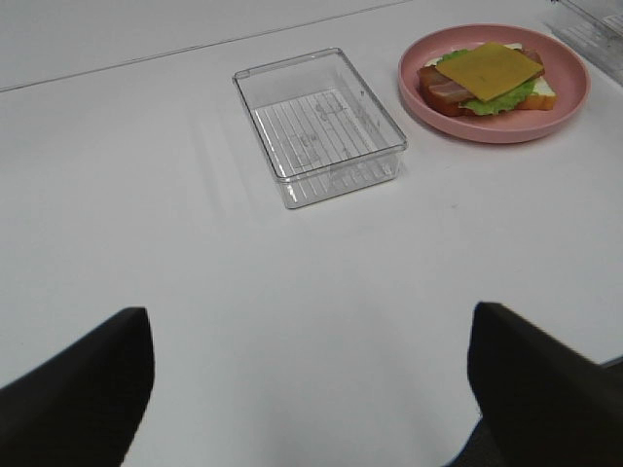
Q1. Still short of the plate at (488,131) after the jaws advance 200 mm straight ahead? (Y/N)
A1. Y

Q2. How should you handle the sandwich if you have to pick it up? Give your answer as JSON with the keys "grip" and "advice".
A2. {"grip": "gentle", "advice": "Hold it from opposite sides without squashing it, and keep it level so the layers don't slide apart."}

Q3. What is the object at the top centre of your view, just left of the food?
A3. A wire basket

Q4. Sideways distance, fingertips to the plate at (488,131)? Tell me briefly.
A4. About 190 mm right.

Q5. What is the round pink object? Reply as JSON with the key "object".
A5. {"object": "plate"}

